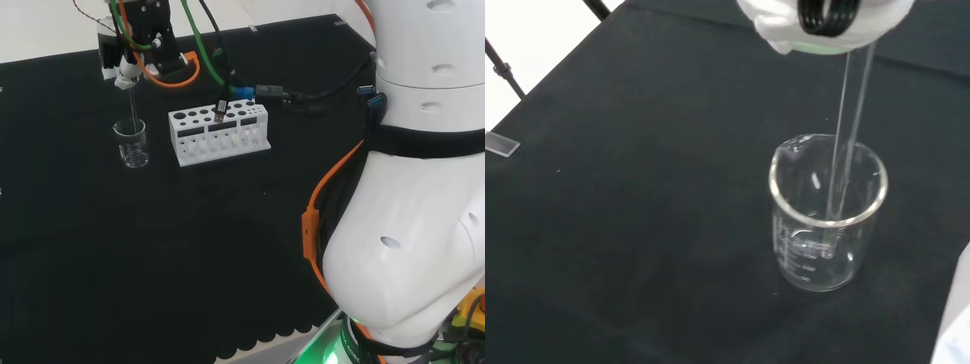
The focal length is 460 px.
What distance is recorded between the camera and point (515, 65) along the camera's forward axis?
1150 millimetres

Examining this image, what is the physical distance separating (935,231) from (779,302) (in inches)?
5.19

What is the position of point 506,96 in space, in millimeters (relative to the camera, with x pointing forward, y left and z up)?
(1218, 581, 224)

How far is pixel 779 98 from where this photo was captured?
1.495ft

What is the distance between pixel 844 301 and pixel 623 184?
0.209 m

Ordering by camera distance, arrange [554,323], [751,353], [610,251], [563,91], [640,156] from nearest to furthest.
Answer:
[751,353]
[554,323]
[610,251]
[640,156]
[563,91]

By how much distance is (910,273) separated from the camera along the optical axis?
0.335 metres

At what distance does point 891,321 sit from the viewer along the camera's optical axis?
31.5 centimetres

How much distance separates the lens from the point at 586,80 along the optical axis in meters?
0.496

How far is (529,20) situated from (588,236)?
1043 millimetres

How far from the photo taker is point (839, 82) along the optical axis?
462 mm

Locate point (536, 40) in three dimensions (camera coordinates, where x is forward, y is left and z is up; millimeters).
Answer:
(1223, 507, 373)

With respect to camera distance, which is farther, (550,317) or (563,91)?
(563,91)

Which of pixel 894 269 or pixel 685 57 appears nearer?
pixel 894 269

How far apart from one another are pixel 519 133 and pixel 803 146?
298 mm

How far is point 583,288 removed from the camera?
1.149 feet

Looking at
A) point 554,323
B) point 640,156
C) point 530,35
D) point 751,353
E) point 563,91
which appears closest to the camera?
point 751,353

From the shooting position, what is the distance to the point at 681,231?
0.373m

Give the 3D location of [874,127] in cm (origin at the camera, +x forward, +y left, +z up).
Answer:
(42.2, -13.1, 5.1)

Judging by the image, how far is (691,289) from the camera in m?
0.342

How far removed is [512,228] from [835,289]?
26.6 centimetres

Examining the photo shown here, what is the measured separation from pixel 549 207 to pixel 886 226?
0.913ft

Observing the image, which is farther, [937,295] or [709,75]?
[709,75]
